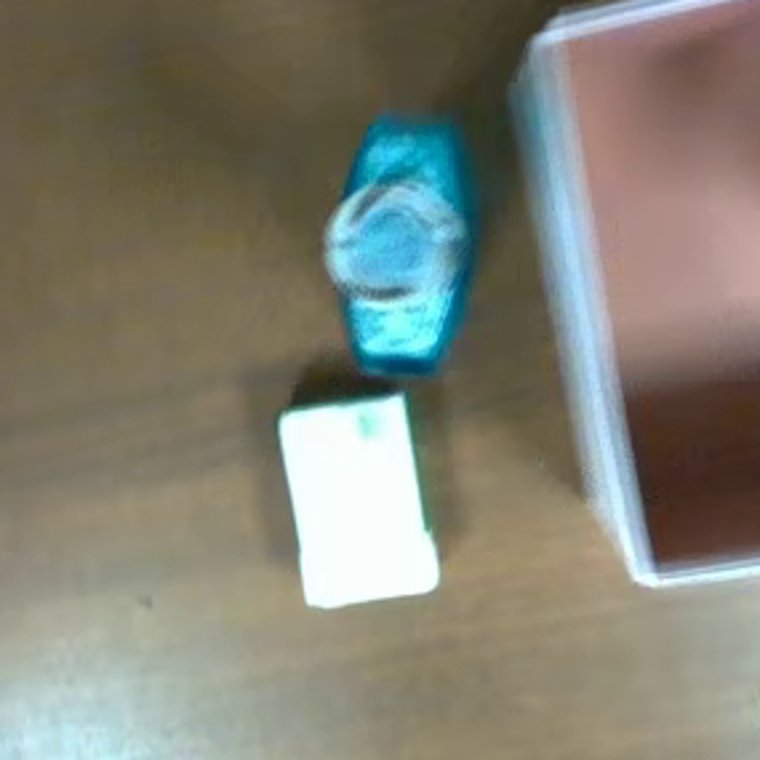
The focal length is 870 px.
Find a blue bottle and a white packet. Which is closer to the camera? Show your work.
Blue bottle: pixel (398, 249), depth ≈ 21.3 cm
White packet: pixel (361, 502), depth ≈ 37.1 cm
Compare the depths: 21.3 < 37.1
Closer to the camera: blue bottle
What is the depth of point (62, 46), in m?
0.389
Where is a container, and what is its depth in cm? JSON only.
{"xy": [582, 310], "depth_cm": 29.3}
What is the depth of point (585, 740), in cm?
40.2
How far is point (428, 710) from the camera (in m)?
0.407
